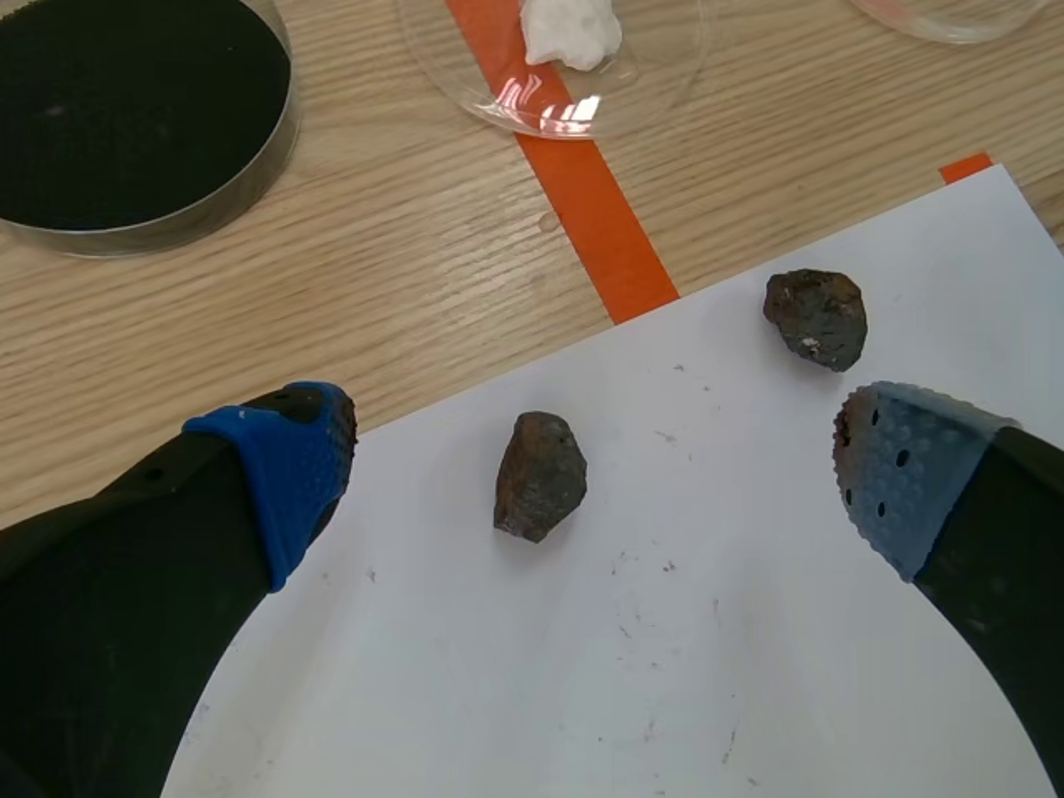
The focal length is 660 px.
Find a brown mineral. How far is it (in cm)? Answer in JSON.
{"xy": [542, 476], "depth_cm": 13.2}
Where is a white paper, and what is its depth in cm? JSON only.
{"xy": [667, 664], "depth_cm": 14.7}
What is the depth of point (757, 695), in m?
0.148
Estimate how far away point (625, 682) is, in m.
0.145
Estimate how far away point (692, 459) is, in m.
0.161
